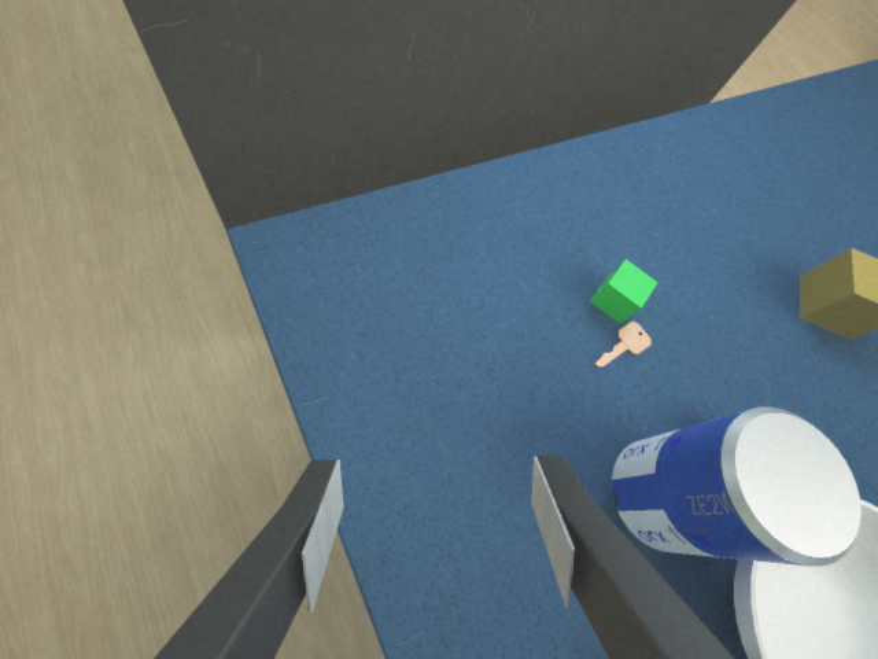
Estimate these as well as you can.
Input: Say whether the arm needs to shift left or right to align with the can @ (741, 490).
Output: right
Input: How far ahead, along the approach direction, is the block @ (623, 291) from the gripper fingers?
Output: 21 cm
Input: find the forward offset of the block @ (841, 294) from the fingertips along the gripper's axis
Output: 23 cm
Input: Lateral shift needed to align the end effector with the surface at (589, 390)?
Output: 12 cm to the right
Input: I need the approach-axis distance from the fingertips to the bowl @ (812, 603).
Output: 11 cm
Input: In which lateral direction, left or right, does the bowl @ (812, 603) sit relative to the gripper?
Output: right
